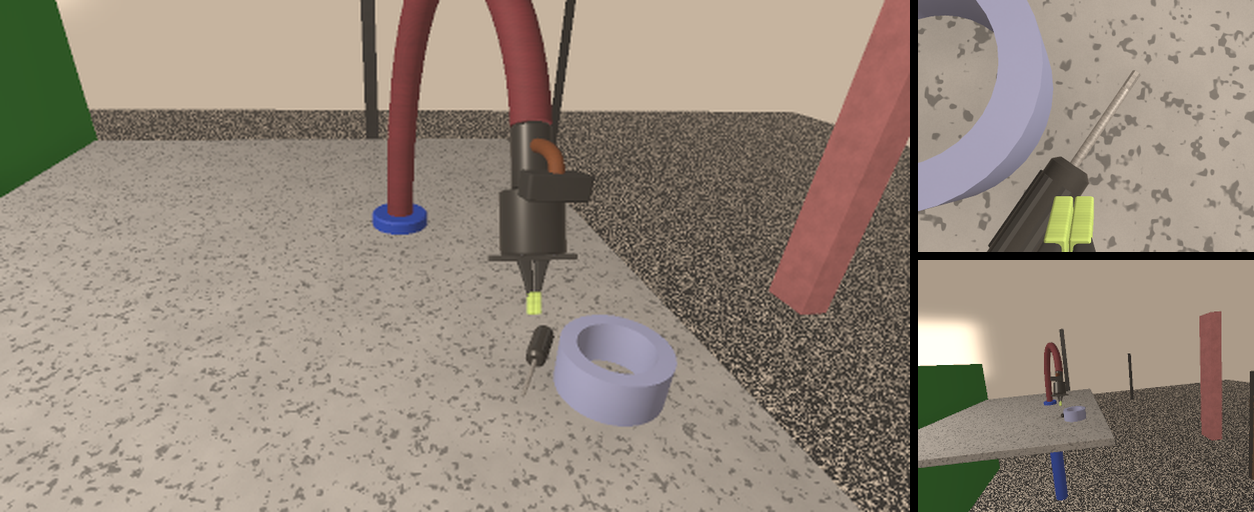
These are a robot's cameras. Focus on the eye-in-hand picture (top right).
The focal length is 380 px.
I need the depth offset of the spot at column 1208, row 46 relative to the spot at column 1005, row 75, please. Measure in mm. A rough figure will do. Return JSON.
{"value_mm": 51}
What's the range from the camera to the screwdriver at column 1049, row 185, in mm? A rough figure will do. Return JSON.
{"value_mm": 164}
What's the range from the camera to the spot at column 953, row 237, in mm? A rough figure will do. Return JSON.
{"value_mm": 182}
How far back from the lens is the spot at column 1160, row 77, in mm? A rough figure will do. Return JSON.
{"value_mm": 190}
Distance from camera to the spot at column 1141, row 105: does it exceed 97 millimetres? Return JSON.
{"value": true}
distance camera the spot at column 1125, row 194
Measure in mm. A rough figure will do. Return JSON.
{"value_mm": 184}
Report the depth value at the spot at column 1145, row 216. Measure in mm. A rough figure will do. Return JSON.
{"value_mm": 183}
